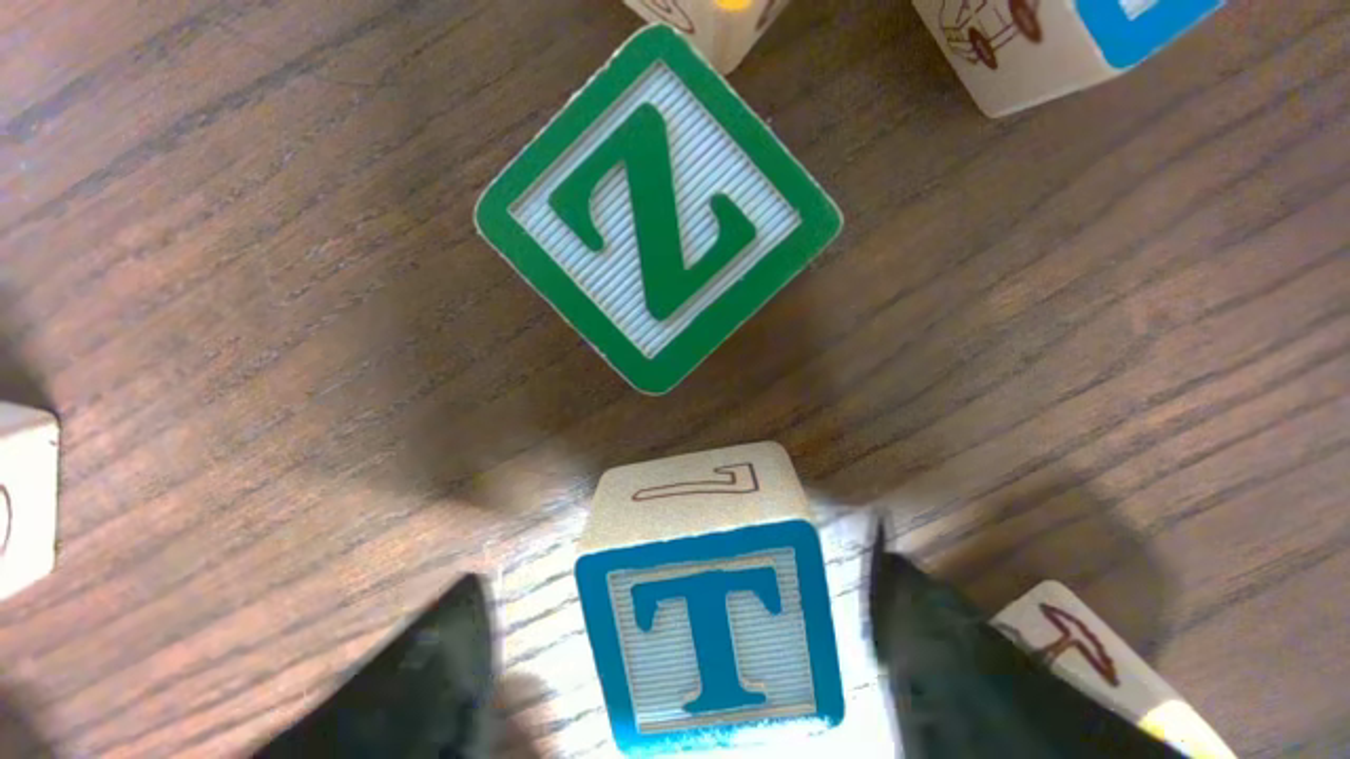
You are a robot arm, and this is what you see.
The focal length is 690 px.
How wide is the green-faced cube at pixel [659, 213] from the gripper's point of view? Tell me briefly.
I'd estimate 3.0 cm.
